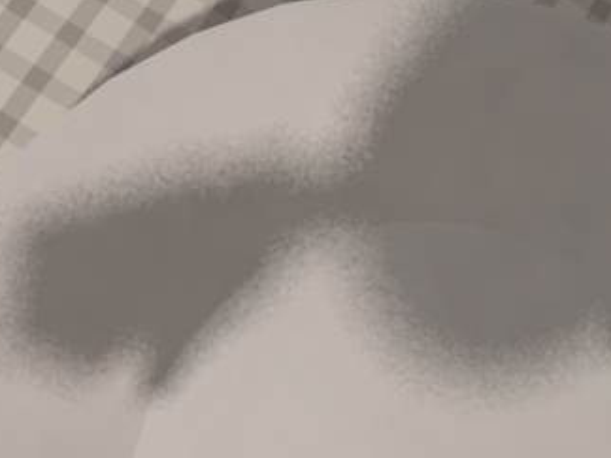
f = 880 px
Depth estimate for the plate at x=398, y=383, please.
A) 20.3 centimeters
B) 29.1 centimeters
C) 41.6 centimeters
A
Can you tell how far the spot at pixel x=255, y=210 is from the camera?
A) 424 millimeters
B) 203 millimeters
B
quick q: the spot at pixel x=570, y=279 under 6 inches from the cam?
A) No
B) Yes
A
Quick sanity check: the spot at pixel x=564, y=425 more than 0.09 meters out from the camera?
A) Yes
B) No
A
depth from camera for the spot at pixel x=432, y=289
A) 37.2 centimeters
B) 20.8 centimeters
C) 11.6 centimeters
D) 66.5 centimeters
B
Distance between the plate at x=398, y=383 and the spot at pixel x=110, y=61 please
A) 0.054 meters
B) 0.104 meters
B
